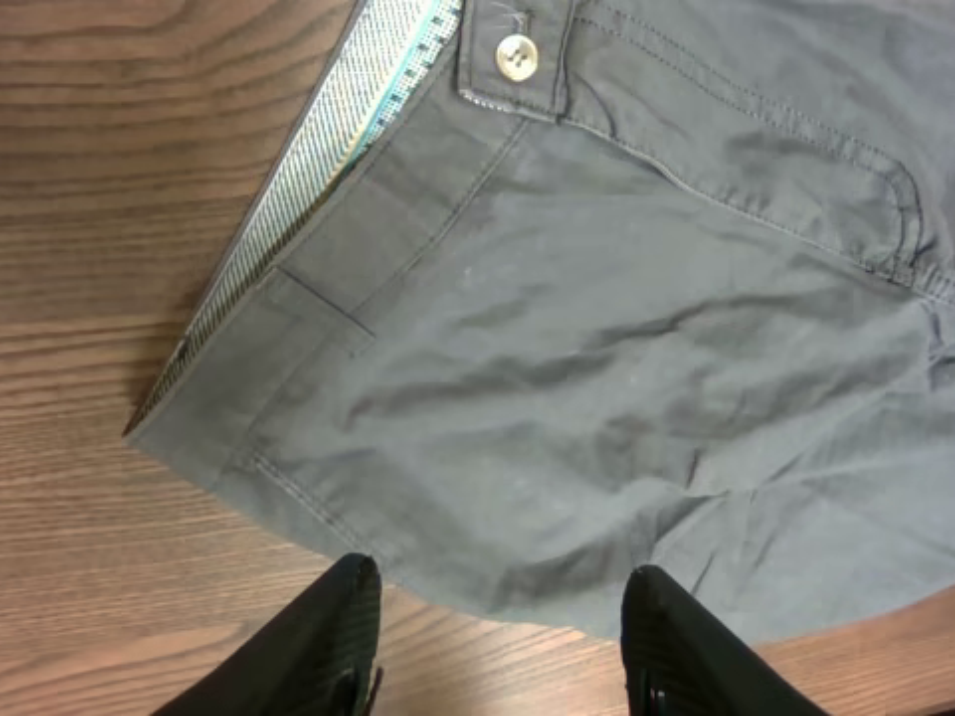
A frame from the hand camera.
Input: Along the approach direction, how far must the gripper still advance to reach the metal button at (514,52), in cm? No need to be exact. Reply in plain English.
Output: Roughly 19cm ahead of the tips.
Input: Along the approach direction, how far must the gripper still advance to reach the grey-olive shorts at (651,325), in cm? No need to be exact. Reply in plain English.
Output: Roughly 20cm ahead of the tips.
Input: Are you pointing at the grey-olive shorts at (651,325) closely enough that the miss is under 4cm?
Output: nope
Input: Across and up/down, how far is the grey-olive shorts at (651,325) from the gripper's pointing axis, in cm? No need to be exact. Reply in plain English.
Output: The gripper should go 7cm right and 4cm down.
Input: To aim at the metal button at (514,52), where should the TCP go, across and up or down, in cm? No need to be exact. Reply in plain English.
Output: Roughly 0cm right and 7cm up.
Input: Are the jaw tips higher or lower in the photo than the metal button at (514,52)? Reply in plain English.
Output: In the photo, the jaw tips appear lower than the metal button at (514,52).
